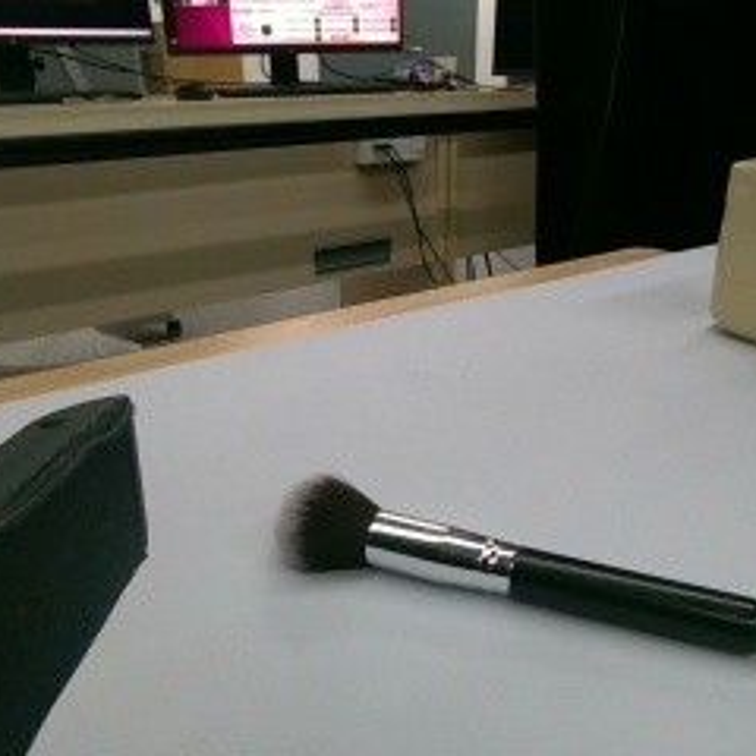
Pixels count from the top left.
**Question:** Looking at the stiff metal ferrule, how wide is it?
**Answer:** 1.9 cm

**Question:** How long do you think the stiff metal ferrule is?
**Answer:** 4.9 cm

